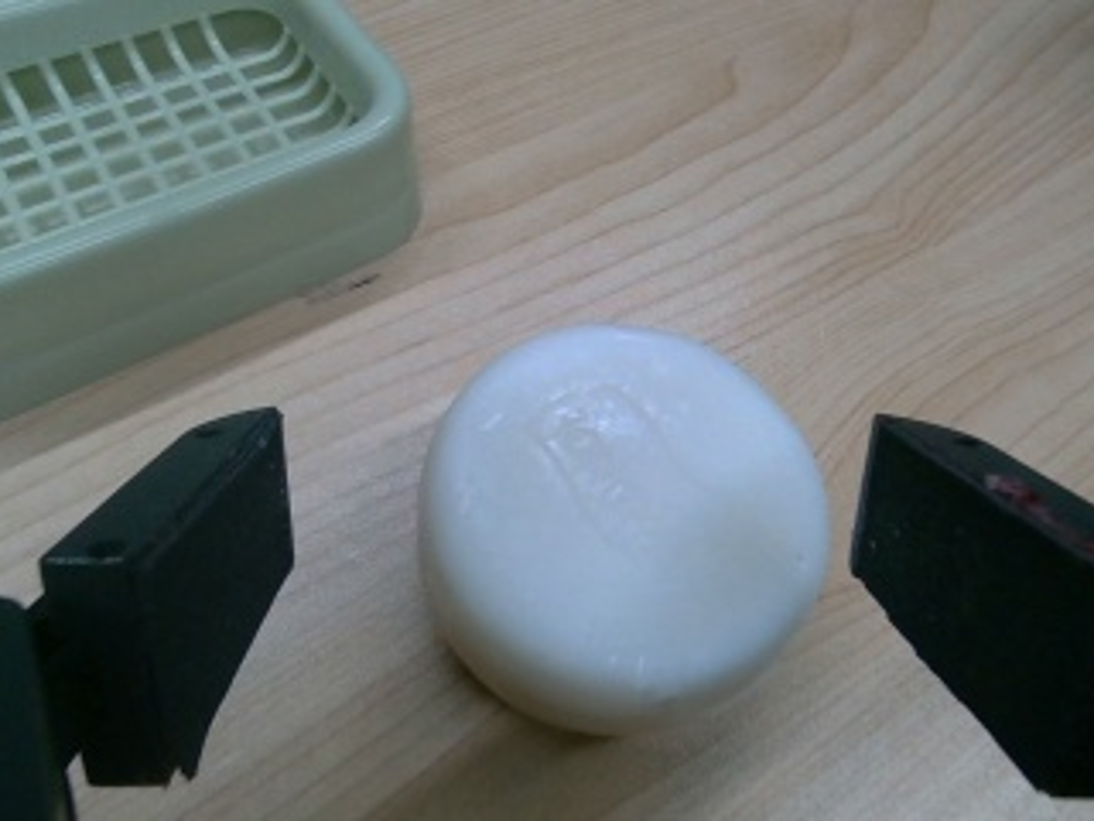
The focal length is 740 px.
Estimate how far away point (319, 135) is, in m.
0.174
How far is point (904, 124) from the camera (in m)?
0.217
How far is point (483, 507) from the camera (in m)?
0.110
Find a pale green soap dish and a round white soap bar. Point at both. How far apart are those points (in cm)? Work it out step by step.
Pale green soap dish: pixel (97, 189), depth ≈ 16.2 cm
Round white soap bar: pixel (623, 521), depth ≈ 11.0 cm
Offset across the image ≈ 12.5 cm
Depth offset = 16.2 − 11.0 = 5.2 cm
Total distance = √(offset across the image² + depth offset²) = √(12.5² + 5.2²) = 13.5 cm
